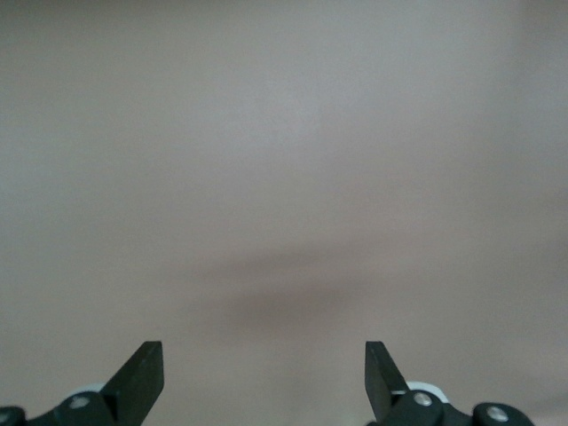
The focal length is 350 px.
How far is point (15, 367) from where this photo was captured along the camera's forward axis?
0.66 m

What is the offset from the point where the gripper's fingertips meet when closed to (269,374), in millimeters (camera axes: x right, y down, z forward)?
(-23, 243, 498)

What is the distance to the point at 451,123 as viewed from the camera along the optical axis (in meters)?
0.60

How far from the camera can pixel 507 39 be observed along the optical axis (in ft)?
1.91

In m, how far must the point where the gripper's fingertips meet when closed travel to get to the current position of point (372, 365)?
0.05

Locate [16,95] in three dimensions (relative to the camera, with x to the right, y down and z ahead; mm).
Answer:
(-466, -209, 588)

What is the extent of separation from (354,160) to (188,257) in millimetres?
347

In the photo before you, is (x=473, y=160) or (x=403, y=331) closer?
(x=473, y=160)

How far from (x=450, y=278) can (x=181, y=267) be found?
0.50m

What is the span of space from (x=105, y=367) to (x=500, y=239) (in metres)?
0.79

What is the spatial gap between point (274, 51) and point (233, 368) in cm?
58.4

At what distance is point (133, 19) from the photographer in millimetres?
572

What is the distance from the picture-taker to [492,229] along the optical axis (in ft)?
2.05

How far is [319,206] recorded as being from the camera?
2.028ft

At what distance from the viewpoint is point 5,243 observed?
2.045 feet

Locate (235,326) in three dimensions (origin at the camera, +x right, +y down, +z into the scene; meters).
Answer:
(-0.097, 0.206, 0.648)

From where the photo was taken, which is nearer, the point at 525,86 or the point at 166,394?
the point at 525,86

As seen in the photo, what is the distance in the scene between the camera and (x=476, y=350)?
0.66 meters

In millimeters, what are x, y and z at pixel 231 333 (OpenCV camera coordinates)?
(-105, 220, 650)

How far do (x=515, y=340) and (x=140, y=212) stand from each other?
0.74 meters

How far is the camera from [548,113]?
598mm

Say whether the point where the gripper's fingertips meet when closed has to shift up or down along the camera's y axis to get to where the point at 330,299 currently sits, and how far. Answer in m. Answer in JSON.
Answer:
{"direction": "down", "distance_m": 0.092}

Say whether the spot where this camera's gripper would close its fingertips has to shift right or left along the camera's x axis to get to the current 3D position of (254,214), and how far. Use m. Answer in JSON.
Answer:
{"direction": "left", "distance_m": 0.048}

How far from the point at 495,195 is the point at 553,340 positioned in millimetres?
309

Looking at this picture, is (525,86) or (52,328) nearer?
(525,86)
